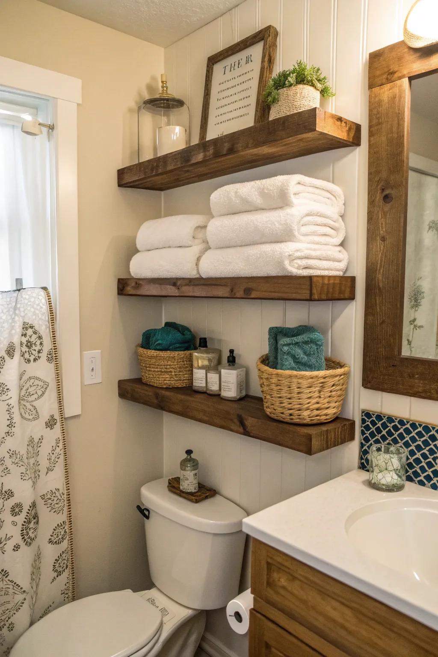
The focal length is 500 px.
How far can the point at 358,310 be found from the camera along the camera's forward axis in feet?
4.39

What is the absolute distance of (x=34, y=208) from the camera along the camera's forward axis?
5.59 ft

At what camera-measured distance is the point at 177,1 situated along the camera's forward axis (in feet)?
5.21

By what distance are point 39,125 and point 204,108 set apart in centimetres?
55

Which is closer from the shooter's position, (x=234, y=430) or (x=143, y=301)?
(x=234, y=430)

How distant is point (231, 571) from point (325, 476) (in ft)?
1.58

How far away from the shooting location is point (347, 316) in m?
1.37

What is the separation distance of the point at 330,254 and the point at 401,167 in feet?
0.87

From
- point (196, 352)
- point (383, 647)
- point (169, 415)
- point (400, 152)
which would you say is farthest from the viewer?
point (169, 415)

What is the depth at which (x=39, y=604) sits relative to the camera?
1603 millimetres

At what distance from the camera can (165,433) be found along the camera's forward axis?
203cm

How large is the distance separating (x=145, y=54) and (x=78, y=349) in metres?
1.13

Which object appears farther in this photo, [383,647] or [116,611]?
[116,611]

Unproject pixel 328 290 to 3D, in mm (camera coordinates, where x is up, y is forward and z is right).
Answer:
(96, 1244, 274)

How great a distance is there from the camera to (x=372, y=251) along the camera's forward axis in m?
1.28

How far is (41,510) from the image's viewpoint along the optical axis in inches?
63.6

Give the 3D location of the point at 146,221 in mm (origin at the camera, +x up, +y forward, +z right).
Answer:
(411, 1907, -280)

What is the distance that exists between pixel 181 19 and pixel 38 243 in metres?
0.91

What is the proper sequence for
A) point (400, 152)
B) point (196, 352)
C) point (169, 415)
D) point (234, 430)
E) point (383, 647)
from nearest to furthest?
point (383, 647) → point (400, 152) → point (234, 430) → point (196, 352) → point (169, 415)

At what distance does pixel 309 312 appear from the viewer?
1.46 meters

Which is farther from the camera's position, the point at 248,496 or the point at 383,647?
the point at 248,496

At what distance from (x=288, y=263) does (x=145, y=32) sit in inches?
45.6

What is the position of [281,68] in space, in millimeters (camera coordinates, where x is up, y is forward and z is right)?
(786, 1501, 188)
